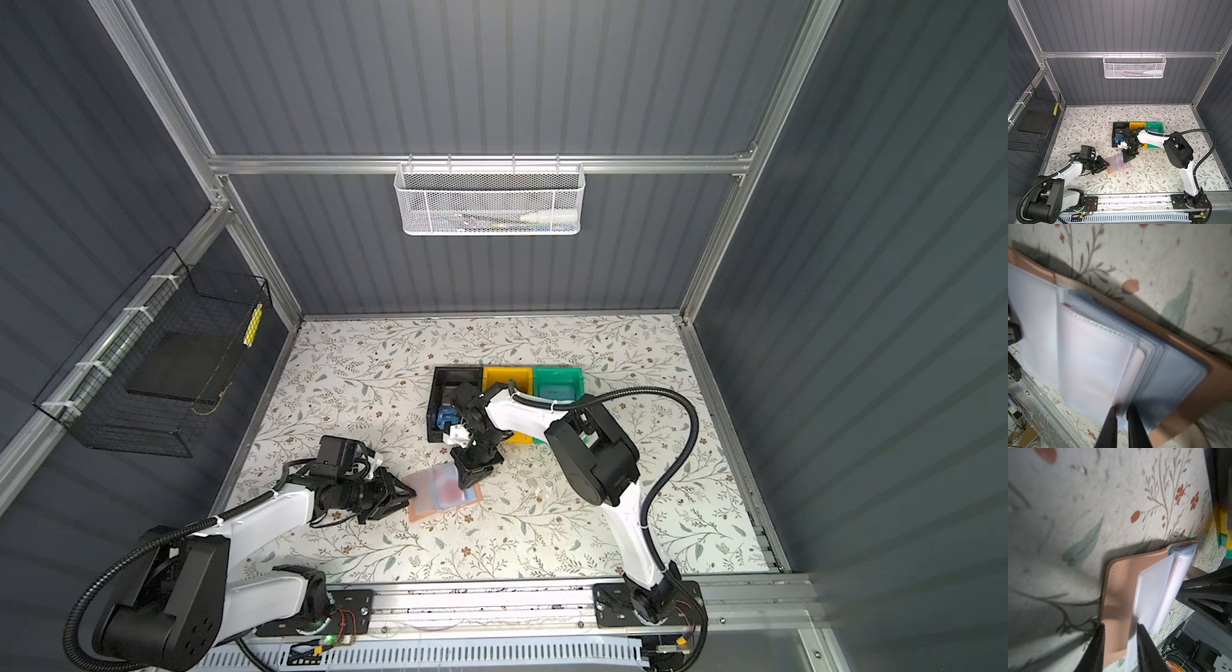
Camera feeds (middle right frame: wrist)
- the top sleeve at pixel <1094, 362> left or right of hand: Left
